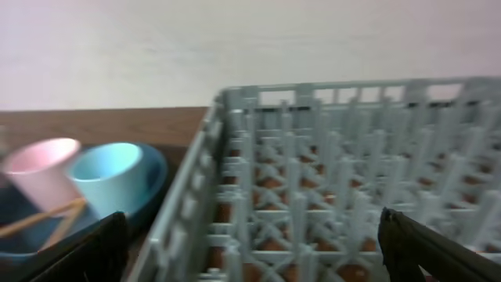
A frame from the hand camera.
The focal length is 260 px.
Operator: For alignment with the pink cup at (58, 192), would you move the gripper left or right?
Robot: Left!
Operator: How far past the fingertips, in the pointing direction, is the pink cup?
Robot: 17.7 cm or so.
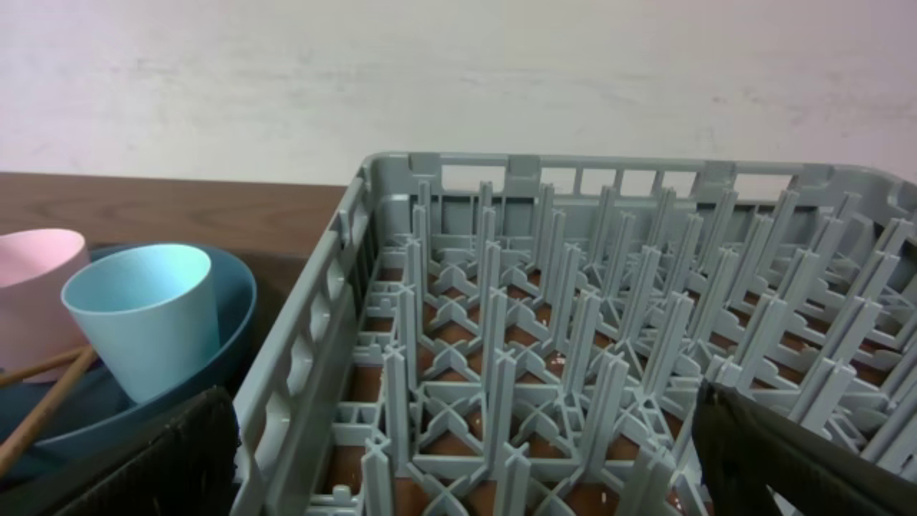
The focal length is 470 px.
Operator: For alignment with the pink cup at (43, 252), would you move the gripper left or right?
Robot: Left!
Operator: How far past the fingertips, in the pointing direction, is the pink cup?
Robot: 21.1 cm or so.
